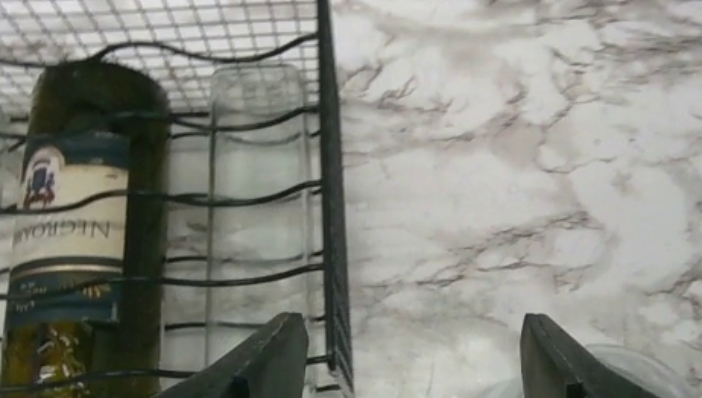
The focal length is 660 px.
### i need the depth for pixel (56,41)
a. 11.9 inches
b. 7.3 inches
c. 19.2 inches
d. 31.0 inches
c

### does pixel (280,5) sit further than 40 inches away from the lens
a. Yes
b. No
b

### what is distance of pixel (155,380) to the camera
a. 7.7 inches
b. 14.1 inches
b

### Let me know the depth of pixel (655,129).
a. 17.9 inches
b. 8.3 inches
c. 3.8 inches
a

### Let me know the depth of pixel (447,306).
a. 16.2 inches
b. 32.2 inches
a

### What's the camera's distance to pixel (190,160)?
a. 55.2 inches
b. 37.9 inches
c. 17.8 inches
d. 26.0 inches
c

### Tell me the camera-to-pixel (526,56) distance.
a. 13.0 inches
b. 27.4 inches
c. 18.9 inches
c

